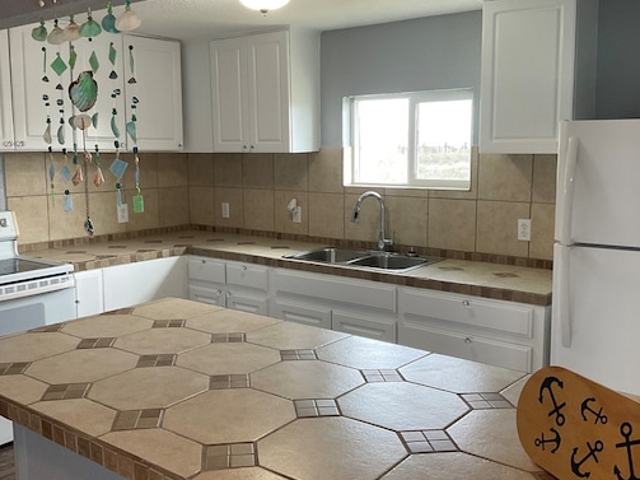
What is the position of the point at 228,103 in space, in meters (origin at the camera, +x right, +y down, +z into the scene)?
(-0.60, -0.89, 4.10)

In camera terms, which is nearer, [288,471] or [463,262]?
[288,471]

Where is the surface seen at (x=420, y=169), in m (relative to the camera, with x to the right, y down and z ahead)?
(0.60, -0.42, 3.78)

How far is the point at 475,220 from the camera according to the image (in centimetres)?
351

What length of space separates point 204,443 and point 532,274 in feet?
7.61

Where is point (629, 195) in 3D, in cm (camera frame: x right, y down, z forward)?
(113, -16, 237)

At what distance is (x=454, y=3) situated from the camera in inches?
125

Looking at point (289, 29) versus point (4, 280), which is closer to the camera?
point (4, 280)

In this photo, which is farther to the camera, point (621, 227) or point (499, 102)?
point (499, 102)

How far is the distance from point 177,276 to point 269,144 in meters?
1.02

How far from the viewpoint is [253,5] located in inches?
104

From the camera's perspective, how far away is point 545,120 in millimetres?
2908

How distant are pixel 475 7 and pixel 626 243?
1532mm

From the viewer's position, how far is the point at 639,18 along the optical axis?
9.52ft

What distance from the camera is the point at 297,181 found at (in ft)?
13.9

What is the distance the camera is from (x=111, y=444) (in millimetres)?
1213

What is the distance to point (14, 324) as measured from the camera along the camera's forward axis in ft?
10.1

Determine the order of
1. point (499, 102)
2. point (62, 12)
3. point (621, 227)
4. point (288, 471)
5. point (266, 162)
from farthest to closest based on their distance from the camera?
1. point (266, 162)
2. point (499, 102)
3. point (621, 227)
4. point (62, 12)
5. point (288, 471)

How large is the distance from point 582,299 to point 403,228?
55.0 inches

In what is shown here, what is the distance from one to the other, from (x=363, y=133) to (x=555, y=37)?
144 cm

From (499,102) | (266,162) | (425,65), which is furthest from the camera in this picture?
(266,162)

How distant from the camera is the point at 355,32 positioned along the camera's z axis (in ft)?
12.6

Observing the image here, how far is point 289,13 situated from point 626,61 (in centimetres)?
167
